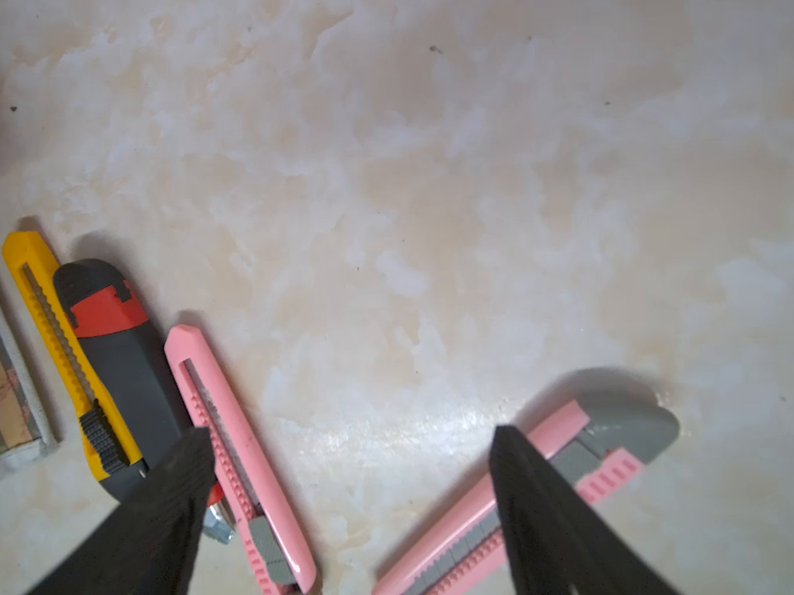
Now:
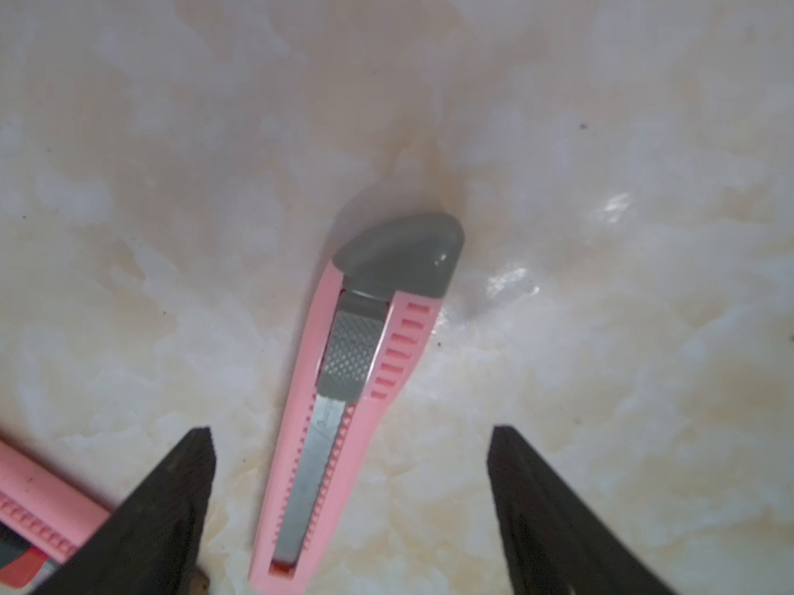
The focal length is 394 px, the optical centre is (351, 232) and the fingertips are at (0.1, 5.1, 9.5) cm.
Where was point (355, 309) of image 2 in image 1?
[586, 445]
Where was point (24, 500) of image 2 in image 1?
[242, 452]
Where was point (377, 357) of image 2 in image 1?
[582, 483]
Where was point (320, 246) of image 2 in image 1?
[556, 383]
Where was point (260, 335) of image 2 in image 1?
[478, 420]
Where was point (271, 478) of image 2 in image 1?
[434, 528]
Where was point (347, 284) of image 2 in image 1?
[588, 426]
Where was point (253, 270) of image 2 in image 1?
[499, 377]
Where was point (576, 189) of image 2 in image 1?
[760, 422]
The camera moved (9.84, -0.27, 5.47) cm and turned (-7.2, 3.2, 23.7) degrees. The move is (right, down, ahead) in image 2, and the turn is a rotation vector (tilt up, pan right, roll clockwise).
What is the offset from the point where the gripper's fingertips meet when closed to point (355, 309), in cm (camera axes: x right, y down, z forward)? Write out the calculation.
In image 1: (586, 445)
Lens distortion: small
Corrected for the turn = (586, 445) rotated by (7.2, -3.2, -23.7) degrees = (599, 283)
Shift in x = 599 − 355 = 244 px
Pixels from centre = 599 − 351 = 248 px
Depth = (focal length × move right − pixels from centre × move ahead) / shift = (394 × 9.84 − 248 × 5.47) / 244 = (3876.96 − 1356.56) / 244 = 2520.4 / 244 = 10.3 cm
Right of the camera = (x − centre x) × depth / focal length = (355 − 351) × 10.3 / 394 = 0.1 cm
Down from the camera = (y − centre y) × depth / focal length = (309 − 232) × 10.3 / 394 = 2.0 cm
From the fingertips = (right, down, depth) − fingertips = (0.1, 2.0, 10.3) − (0.1, 5.1, 9.5) = (0.0, -3.1, 0.8) cm
Between the fingers? no
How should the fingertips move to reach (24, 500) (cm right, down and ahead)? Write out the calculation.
In image 1: (242, 452)
Lens distortion: small
Corrected for the turn = (242, 452) rotated by (7.2, -3.2, -23.7) degrees = (310, 422)
Shift in x = 310 − 24 = 286 px
Pixels from centre = 310 − 351 = -41 px
Depth = (focal length × move right − pixels from centre × move ahead) / shift = (394 × 9.84 − (-41) × 5.47) / 286 = (3876.96 − (-224.27)) / 286 = 4101.23 / 286 = 14.3 cm
Right of the camera ≈ -11.9 cm
Down from the camera ≈ 9.1 cm
From the fingertips = (right, down, depth) − fingertips = (-11.9, 9.1, 14.3) − (0.1, 5.1, 9.5) = (-12.0, 4.0, 4.8) cm
Between the fingers? no
